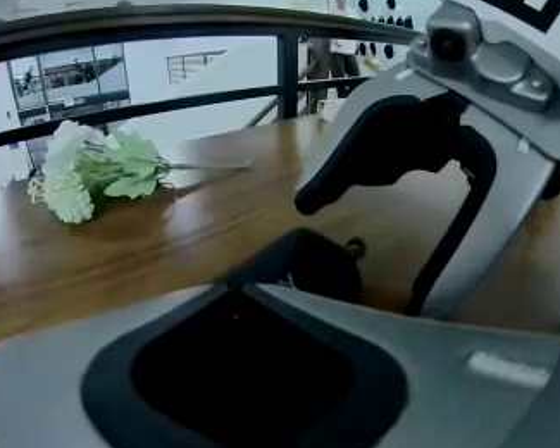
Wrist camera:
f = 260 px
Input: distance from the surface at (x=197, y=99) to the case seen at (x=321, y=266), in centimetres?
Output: 59
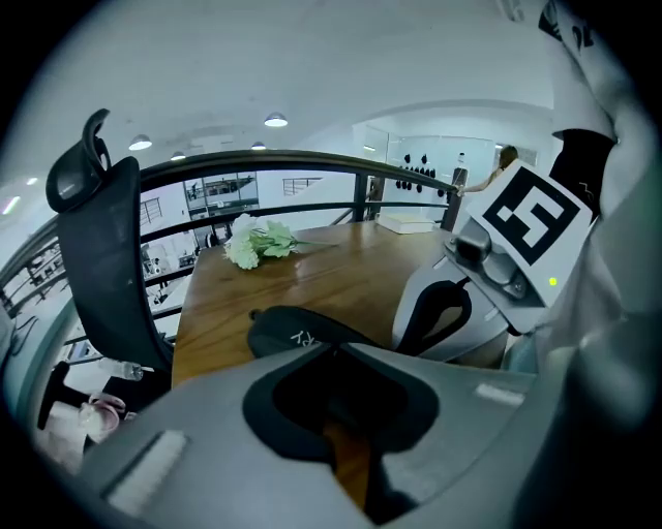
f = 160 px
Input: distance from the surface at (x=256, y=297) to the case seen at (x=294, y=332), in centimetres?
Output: 14
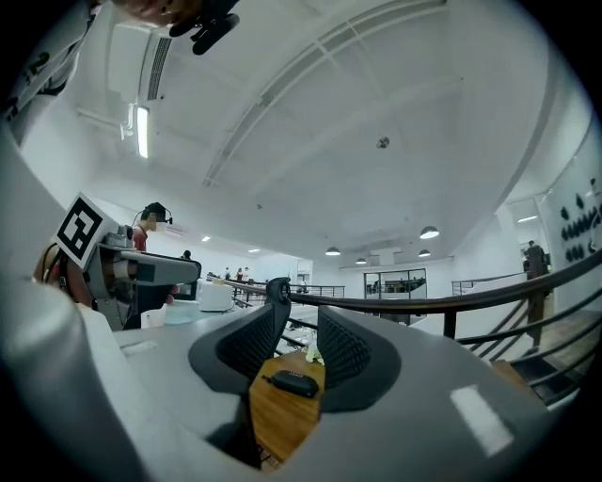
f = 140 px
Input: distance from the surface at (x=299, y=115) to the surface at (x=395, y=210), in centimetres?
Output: 335
